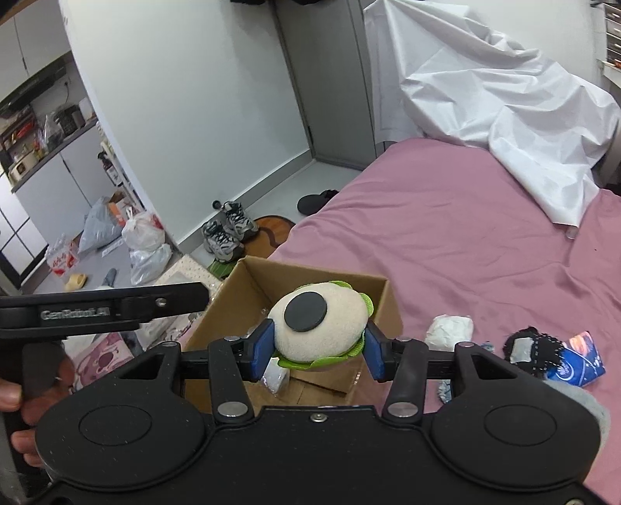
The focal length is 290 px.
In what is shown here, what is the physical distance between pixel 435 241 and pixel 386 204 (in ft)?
0.356

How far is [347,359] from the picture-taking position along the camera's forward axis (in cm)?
12.9

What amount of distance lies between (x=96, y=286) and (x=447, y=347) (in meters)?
1.758

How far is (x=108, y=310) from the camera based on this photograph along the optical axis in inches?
4.30

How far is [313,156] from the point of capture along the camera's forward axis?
1.654 meters

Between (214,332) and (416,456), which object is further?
(214,332)

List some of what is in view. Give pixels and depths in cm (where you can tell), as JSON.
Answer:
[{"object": "black disc", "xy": [316, 319], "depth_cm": 13.3}, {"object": "white wad", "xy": [450, 329], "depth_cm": 24.5}, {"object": "blue packet", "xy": [578, 357]}, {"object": "box", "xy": [248, 287], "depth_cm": 29.7}]

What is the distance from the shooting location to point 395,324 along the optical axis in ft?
0.766

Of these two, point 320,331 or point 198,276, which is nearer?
point 320,331

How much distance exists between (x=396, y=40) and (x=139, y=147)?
101.4cm

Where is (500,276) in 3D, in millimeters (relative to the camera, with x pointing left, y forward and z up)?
(-214, 294, -24)

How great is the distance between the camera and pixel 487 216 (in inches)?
14.47

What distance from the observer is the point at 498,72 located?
1.698 ft

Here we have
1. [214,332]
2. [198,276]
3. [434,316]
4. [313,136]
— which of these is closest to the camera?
[214,332]

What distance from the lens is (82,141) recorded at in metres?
1.504

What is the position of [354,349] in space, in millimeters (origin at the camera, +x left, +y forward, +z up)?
(-17, 131, -44)

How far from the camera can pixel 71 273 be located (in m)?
1.478

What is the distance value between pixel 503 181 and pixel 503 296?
0.241m
